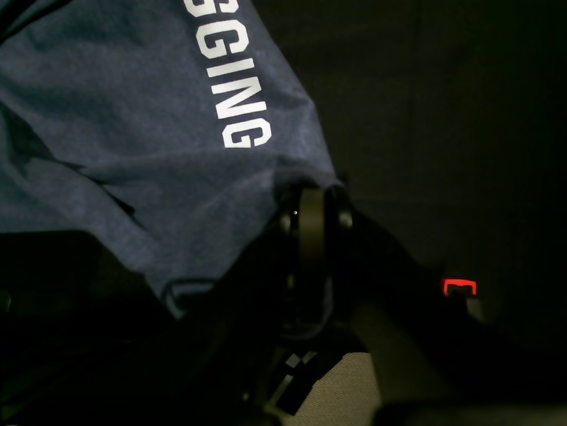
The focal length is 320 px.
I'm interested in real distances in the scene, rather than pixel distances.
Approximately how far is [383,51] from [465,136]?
97mm

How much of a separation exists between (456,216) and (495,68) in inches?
5.32

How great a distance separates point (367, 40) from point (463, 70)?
87 millimetres

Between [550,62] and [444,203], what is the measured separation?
0.168 meters

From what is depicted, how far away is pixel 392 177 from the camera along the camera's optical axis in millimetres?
249

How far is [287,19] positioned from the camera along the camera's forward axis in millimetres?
254

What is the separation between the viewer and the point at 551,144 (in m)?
0.258

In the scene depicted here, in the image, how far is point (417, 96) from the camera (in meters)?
0.255

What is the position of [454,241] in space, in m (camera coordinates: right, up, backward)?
(0.138, -0.023, -0.247)

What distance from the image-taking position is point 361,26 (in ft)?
0.848

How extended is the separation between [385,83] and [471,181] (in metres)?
0.108

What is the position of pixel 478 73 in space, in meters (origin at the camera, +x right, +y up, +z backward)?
(0.167, 0.119, -0.258)

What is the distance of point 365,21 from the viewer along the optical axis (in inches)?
10.20

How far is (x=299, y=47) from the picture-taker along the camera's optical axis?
25.2 centimetres

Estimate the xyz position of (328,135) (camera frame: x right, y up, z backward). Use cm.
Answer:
(3.5, 6.0, -24.9)

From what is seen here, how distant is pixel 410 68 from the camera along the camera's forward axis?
10.09 inches

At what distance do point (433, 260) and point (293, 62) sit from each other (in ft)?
0.621

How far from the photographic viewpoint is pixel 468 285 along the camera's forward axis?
232 mm
